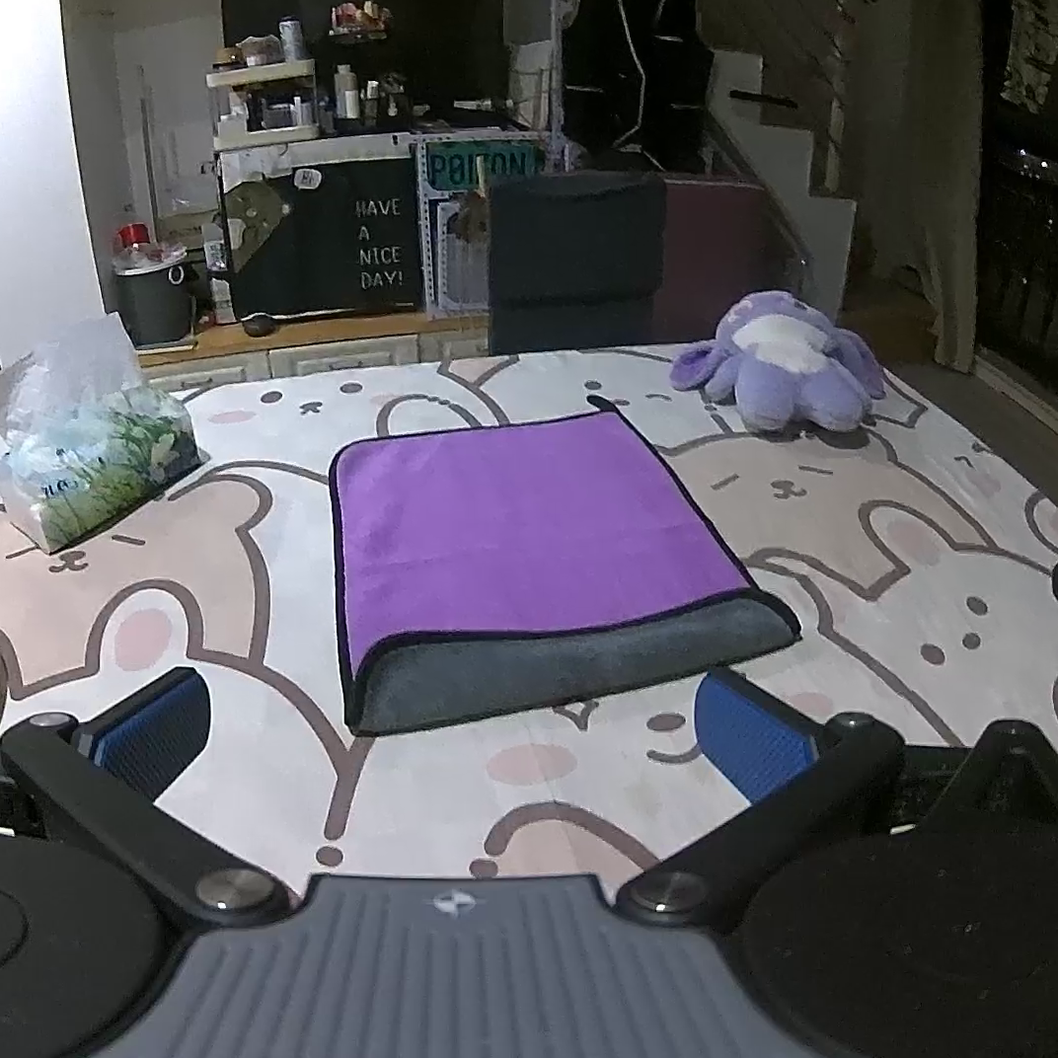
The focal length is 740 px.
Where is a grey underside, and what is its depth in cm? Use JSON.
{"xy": [417, 685], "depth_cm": 42.4}
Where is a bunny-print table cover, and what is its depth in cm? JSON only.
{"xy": [911, 556], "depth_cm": 53.0}
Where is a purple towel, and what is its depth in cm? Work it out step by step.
Location: (490, 542)
Endpoints: (341, 590), (722, 541)
Size in pixels = √((722 − 341)² + (590 − 541)²) = 384 px
Real size ≈ 29.5 cm
Depth = focal length × real size / size in pixels = 740 × 29.5 / 384 = 56.8 cm
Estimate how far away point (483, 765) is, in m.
0.398
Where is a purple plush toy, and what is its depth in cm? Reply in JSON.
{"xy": [780, 359], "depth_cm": 69.3}
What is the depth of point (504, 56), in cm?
225.1
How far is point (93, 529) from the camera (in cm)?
59.1
